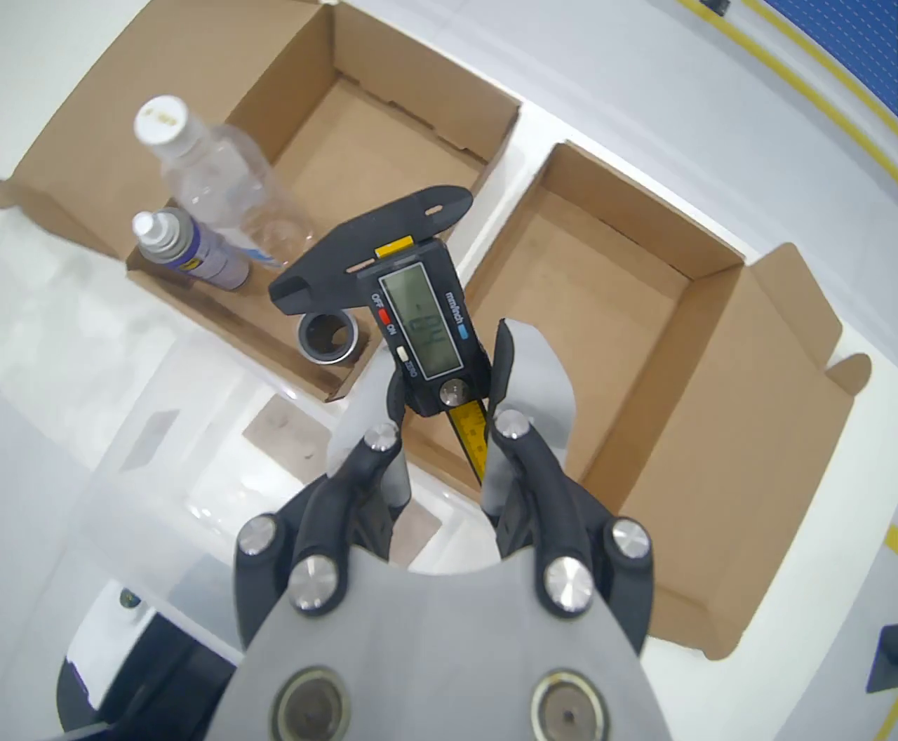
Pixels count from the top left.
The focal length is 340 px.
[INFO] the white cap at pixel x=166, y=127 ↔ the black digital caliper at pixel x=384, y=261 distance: 16.6 centimeters
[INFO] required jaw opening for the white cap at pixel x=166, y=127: 3.2 centimeters
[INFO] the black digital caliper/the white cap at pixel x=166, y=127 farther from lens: The white cap
